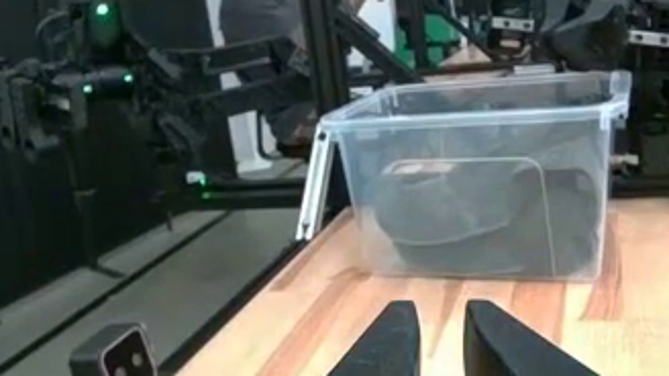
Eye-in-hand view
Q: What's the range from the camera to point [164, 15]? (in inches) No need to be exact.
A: Estimated at 128in.
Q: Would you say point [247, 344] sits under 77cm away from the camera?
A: Yes.
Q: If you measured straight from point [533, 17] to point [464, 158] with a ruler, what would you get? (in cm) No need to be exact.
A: approx 16cm
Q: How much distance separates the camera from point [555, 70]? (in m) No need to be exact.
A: Looks like 0.58m.
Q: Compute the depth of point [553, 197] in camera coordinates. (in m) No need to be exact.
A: Estimated at 0.51m.
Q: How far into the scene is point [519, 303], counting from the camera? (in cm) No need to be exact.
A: About 51cm.
